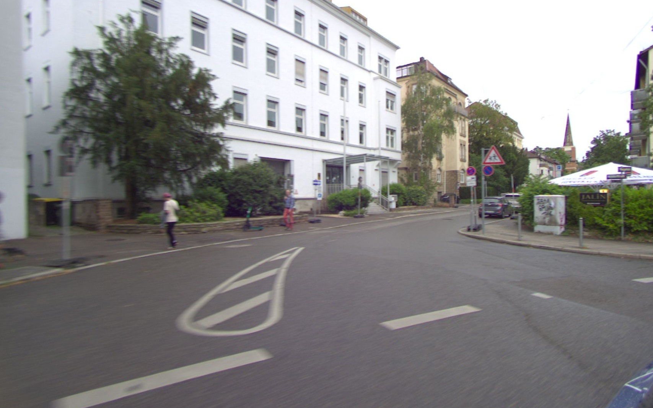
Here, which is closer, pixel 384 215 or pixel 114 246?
pixel 114 246

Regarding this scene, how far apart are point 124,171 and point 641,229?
70.0ft

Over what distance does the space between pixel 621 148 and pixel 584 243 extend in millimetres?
86496

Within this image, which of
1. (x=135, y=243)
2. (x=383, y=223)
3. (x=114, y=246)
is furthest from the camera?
(x=383, y=223)

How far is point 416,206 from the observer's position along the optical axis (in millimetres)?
37845

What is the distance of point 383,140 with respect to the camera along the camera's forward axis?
3994 cm

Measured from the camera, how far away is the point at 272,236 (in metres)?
15.0

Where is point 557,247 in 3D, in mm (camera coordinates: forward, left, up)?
(11682, -7151, -1297)

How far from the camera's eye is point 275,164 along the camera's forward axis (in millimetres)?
32343

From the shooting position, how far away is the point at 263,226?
64.1 feet

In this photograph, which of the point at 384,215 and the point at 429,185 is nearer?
the point at 384,215

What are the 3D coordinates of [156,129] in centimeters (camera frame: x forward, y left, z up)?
(1599, 712, 300)

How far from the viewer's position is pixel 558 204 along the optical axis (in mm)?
15869

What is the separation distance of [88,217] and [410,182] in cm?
3745

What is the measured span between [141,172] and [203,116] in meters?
3.98

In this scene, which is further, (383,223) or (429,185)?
(429,185)

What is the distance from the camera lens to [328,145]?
112 ft

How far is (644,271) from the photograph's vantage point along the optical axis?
807 cm

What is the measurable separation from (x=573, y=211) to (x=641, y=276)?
31.6 ft

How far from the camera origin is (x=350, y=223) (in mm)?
22601

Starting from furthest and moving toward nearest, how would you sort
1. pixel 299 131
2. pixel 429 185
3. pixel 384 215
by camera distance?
pixel 429 185
pixel 299 131
pixel 384 215

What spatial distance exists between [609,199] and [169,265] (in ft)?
53.4

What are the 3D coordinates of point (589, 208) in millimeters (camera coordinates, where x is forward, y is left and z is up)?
(15354, -10740, -168)
